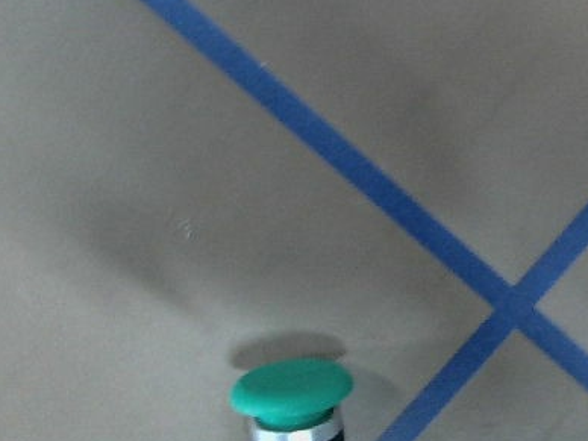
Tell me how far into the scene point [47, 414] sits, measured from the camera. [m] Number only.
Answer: 0.243
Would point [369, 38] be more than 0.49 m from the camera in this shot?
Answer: no
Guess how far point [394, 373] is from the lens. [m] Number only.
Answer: 0.241
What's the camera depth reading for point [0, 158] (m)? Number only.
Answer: 0.232
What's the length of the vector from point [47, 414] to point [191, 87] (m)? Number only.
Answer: 0.120
